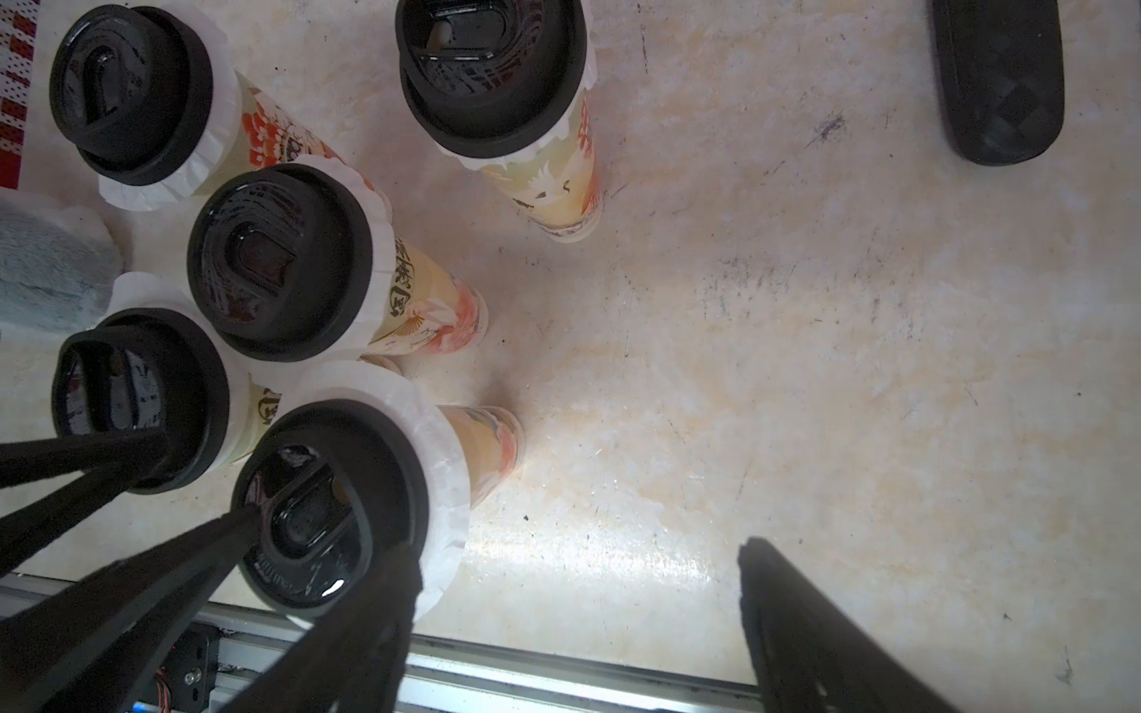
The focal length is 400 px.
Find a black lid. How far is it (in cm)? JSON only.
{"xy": [279, 254], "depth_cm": 18.0}
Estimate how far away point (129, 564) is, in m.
0.11
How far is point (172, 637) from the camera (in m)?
0.12
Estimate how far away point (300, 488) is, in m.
0.16
